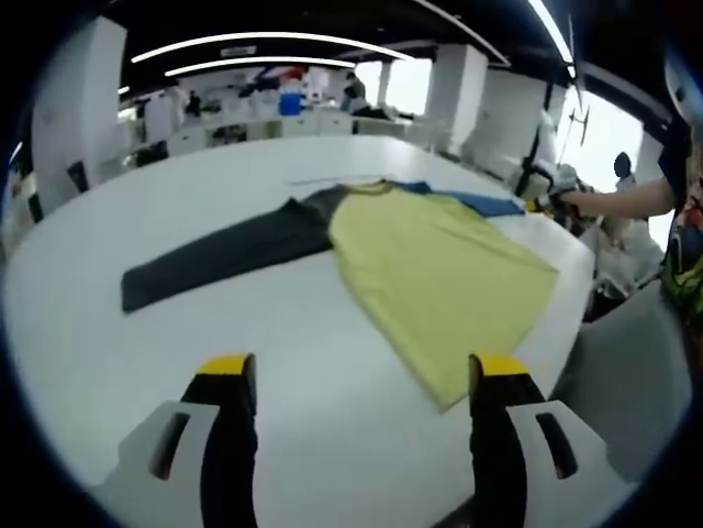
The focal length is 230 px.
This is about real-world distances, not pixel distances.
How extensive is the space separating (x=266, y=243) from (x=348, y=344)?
0.18m

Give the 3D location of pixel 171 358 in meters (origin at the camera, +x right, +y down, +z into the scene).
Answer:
(-0.182, 0.096, 0.154)

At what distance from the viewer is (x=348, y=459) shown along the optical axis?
0.406 feet

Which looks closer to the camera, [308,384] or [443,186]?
[308,384]

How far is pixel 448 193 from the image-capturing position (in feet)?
1.84

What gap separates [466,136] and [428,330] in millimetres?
4722

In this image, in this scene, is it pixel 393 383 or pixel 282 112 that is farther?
pixel 282 112

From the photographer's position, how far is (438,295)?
0.27 metres

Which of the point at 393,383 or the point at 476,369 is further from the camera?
the point at 393,383

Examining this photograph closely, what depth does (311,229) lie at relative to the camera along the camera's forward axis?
1.125 ft

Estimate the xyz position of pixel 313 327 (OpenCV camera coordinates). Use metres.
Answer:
(-0.046, 0.067, 0.217)

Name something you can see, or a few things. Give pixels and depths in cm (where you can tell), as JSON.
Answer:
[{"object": "white table", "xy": [88, 286]}, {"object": "blue sleeve", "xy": [478, 204], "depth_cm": 54.2}, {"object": "thin pale strip", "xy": [324, 179], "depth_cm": 52.4}]

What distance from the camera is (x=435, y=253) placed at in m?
0.34

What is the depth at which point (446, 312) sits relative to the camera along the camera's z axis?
24.7 cm

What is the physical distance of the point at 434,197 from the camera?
0.49 metres

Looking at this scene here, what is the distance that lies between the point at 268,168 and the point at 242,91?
607.5cm

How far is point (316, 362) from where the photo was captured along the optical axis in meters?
0.19

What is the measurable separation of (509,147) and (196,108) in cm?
734.6
